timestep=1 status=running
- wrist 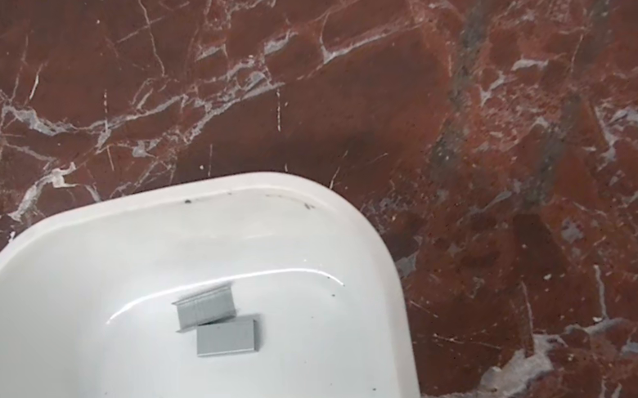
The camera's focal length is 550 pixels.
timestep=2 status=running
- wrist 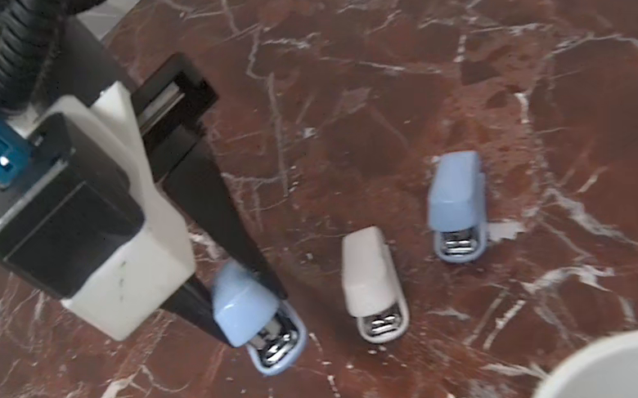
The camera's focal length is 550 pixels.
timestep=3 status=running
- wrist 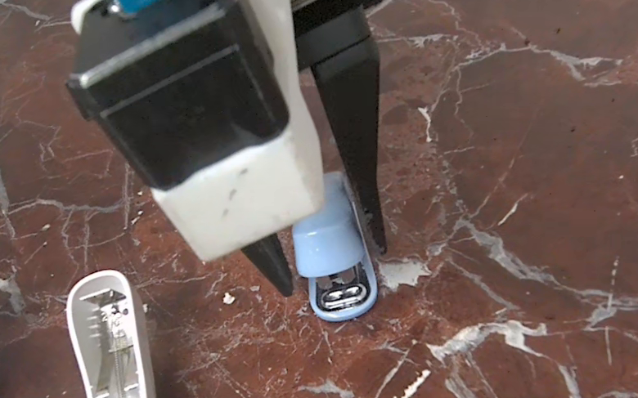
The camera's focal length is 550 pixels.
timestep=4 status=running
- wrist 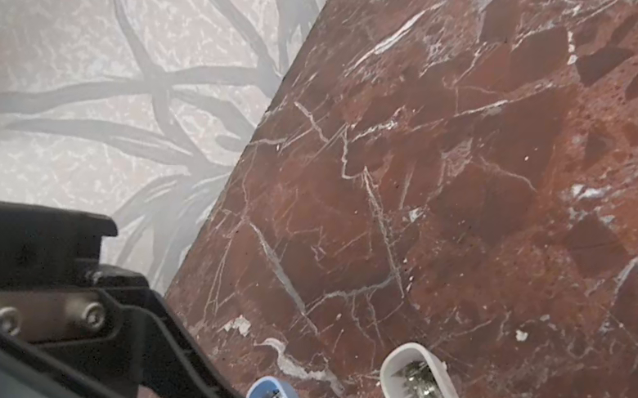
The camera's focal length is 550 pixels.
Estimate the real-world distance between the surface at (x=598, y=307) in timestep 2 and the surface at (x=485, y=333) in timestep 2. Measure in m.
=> Roughly 0.055 metres.
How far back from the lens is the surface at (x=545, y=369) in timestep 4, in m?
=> Roughly 0.228 metres.
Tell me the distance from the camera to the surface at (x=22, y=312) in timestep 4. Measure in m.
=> Roughly 0.118 metres.
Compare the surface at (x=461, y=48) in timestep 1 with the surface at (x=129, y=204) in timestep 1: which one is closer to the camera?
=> The surface at (x=129, y=204) in timestep 1.
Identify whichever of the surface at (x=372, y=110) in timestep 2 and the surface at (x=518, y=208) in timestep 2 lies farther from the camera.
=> The surface at (x=372, y=110) in timestep 2.
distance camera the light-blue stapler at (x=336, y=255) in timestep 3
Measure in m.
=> Roughly 0.204 metres.
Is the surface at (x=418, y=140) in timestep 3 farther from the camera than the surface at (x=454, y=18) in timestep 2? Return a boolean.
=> False
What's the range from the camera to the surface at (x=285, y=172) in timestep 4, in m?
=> Roughly 0.554 metres.
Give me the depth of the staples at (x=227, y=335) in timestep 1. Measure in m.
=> Roughly 0.238 metres.
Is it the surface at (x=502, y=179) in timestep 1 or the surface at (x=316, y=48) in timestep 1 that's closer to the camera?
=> The surface at (x=502, y=179) in timestep 1.
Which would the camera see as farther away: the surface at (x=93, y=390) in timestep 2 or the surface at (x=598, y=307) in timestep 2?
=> The surface at (x=93, y=390) in timestep 2.
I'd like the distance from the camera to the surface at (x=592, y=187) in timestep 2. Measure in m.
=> Roughly 0.313 metres.
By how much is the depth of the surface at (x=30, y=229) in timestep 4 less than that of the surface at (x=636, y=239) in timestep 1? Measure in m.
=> 0.084 metres.
